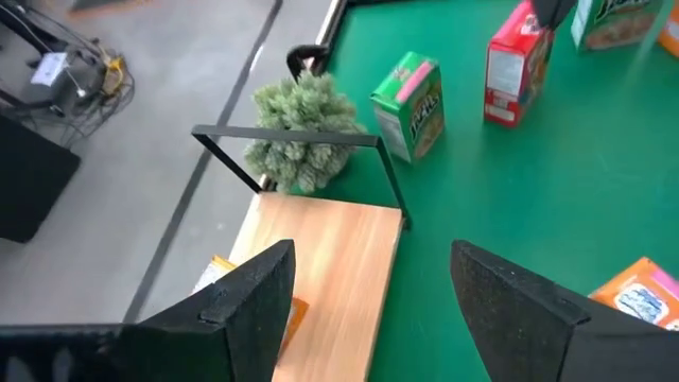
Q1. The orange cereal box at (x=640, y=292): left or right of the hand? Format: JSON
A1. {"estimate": "right"}

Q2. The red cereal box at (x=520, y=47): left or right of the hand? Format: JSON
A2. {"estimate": "right"}

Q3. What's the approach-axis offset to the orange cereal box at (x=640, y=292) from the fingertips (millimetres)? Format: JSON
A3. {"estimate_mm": 86}

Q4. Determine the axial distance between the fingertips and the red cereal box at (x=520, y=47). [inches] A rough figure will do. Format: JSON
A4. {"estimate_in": 11}

